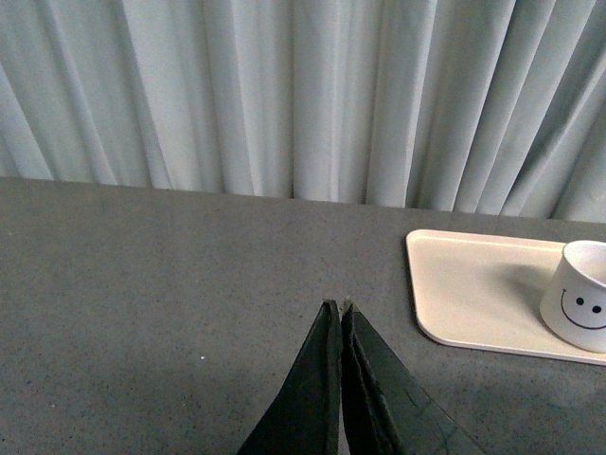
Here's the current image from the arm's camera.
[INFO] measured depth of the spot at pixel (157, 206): 0.660 meters
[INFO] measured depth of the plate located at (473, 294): 0.466 meters
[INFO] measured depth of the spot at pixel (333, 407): 0.064 meters
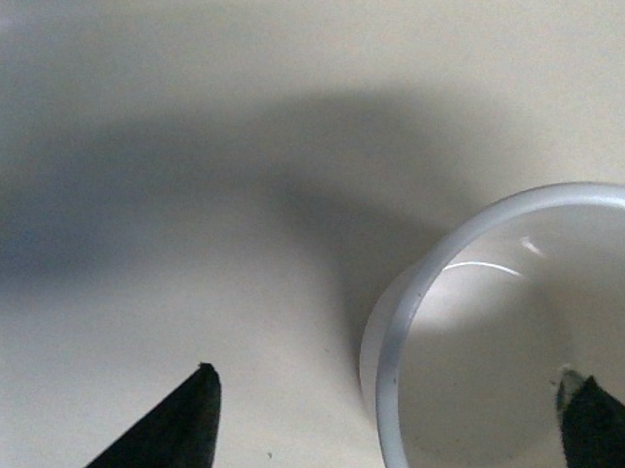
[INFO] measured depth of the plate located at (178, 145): 0.195 meters
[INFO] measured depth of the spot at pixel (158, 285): 0.186 meters
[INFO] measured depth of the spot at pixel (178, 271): 0.187 meters
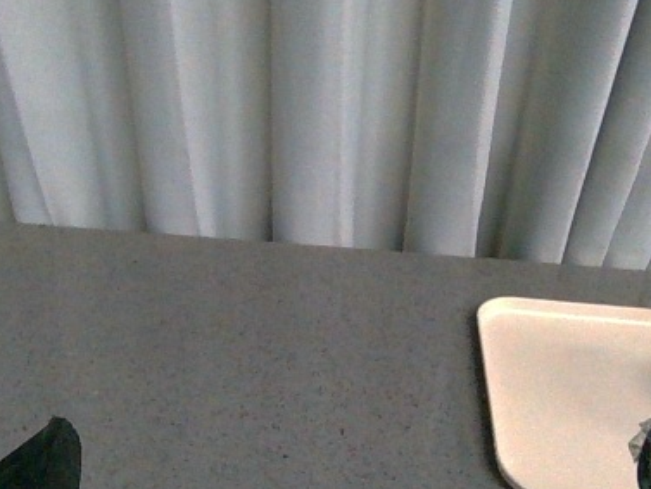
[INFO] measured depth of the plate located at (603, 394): 0.488 meters
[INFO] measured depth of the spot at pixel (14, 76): 0.598 meters
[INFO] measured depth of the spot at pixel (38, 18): 0.596 meters
